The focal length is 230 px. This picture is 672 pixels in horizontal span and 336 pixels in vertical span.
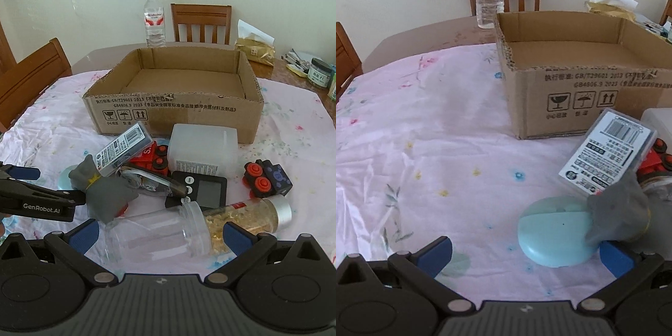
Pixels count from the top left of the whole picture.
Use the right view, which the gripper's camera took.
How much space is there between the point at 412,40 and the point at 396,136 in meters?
0.394

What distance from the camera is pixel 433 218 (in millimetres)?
172

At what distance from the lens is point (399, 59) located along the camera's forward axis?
0.402m

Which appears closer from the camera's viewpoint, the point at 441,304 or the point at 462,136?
the point at 441,304

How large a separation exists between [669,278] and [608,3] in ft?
2.114

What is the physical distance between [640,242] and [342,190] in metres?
0.265

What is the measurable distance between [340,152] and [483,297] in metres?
0.240

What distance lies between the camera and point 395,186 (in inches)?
7.54

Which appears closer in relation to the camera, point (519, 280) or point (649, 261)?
point (649, 261)

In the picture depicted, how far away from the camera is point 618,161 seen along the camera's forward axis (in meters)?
0.158

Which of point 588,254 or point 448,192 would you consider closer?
point 588,254

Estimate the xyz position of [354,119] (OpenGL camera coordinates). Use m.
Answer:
(-0.218, 0.074, -0.273)

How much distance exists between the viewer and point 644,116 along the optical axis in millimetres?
198

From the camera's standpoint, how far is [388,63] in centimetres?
39.6

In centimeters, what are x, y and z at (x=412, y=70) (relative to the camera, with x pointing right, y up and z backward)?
(-15.7, 16.4, -33.7)

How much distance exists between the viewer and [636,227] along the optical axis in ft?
0.360

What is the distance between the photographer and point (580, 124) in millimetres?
210
